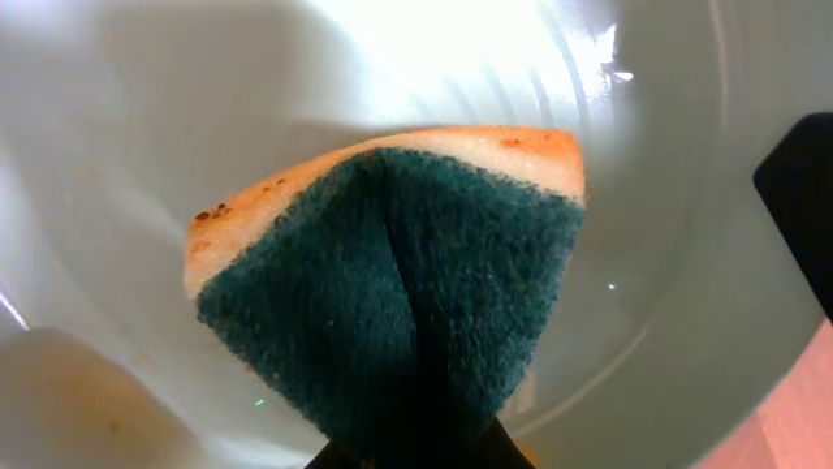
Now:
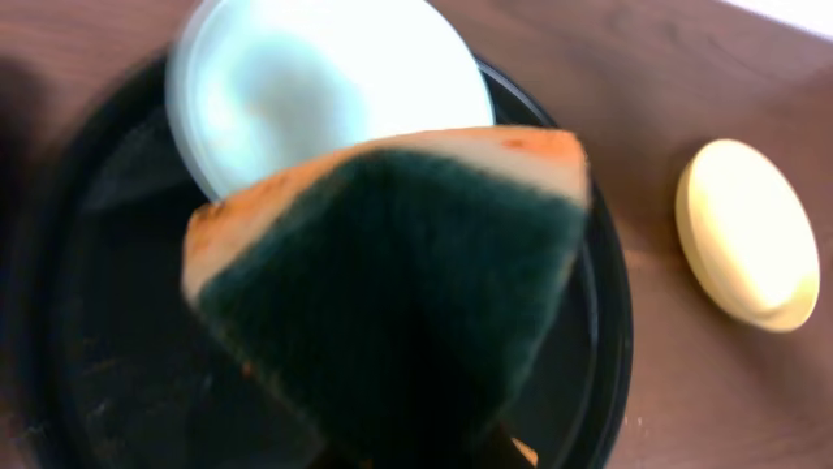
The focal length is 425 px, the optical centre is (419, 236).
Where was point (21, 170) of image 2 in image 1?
out of view
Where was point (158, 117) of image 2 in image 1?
out of view
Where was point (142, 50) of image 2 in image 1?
out of view
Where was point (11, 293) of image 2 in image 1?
out of view
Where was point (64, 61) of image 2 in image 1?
out of view
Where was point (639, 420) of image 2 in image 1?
hidden
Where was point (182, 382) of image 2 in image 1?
out of view
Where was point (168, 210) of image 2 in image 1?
out of view
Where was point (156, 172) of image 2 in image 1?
out of view
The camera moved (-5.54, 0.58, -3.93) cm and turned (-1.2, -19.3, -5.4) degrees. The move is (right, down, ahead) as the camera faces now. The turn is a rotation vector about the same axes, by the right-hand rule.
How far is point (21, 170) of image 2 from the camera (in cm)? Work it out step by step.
Match in image 1: out of view, so can't triangulate
Estimated depth ~ 20.7 cm
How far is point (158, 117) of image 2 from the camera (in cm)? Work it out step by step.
Match in image 1: out of view, so can't triangulate
Estimated depth ~ 23.2 cm
